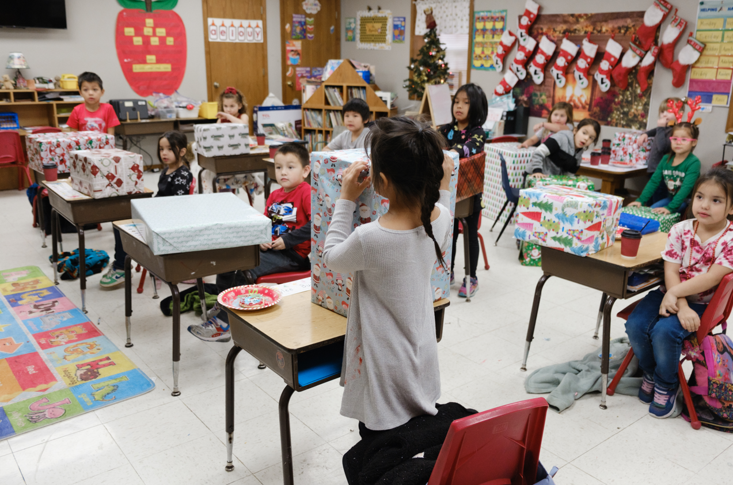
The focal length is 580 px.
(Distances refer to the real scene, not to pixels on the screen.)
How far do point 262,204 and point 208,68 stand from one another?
3448mm

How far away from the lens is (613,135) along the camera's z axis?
6.17m

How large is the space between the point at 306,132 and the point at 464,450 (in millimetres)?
7299

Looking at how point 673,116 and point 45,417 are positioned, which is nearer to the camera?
point 45,417

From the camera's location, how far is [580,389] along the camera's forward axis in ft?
8.90

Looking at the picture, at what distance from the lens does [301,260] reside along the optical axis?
308 centimetres

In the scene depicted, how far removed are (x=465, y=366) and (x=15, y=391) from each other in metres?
2.14

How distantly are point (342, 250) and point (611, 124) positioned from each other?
5544 mm

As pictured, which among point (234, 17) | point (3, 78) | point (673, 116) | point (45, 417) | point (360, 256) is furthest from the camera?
point (234, 17)

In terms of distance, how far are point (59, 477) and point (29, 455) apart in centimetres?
21

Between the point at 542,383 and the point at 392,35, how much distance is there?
277 inches

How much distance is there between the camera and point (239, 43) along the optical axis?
8.78 meters

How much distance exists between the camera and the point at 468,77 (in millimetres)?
7629

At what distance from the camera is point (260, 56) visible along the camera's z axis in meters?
9.08

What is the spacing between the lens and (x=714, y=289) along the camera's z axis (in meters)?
2.48

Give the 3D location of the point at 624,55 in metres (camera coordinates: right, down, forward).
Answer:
(2.62, -1.90, 5.90)

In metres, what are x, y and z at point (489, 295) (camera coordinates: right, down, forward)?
(0.84, 0.36, 3.95)

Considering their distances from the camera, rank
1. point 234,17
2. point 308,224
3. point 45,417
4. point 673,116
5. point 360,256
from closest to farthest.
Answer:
1. point 360,256
2. point 45,417
3. point 308,224
4. point 673,116
5. point 234,17

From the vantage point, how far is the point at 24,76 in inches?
275

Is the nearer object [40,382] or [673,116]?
[40,382]

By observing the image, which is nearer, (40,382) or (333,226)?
(333,226)

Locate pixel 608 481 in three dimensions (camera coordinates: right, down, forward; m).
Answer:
(0.89, 0.88, 2.15)

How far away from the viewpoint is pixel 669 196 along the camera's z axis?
4.74 meters
